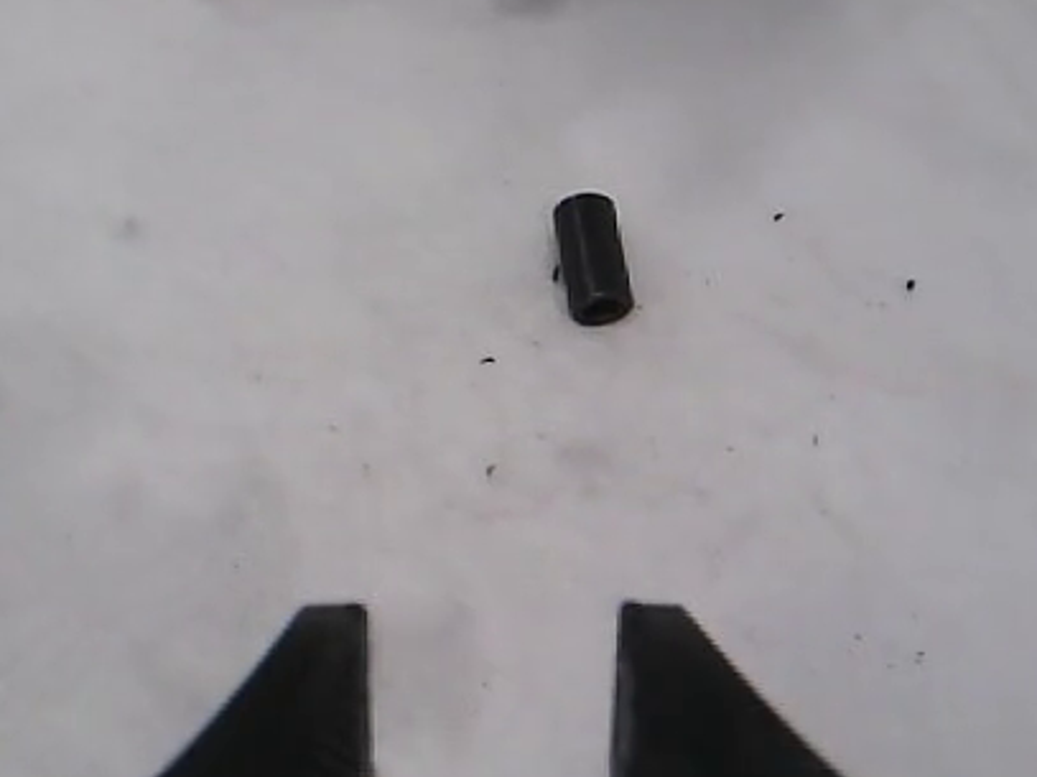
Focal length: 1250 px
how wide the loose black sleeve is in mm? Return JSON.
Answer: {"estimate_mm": 18}
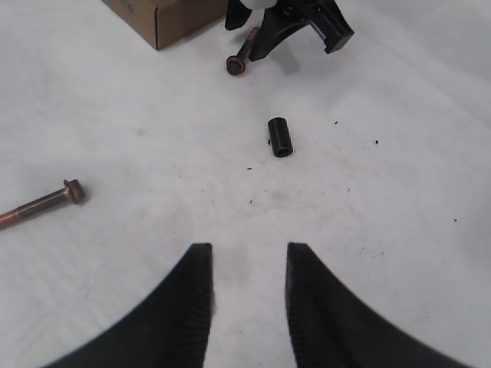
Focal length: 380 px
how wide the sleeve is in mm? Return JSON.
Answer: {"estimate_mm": 19}
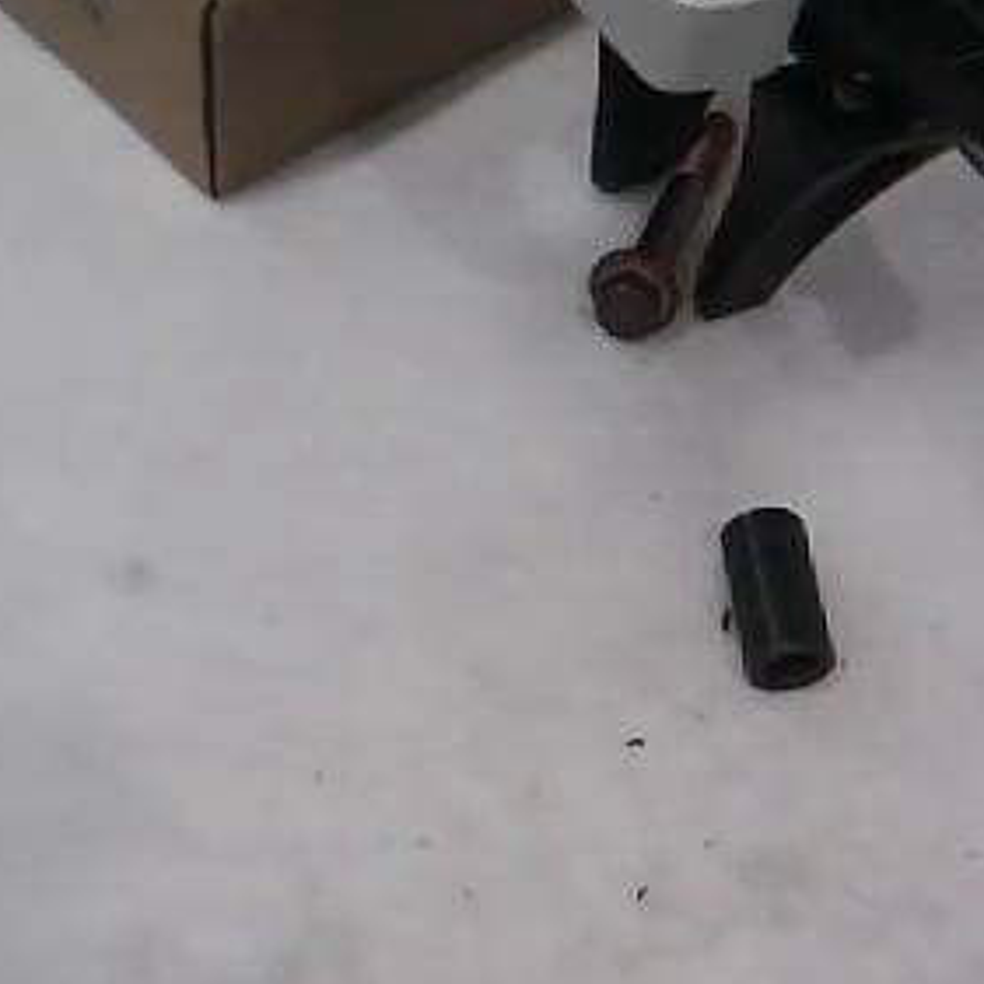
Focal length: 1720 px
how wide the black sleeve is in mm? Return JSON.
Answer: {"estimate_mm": 17}
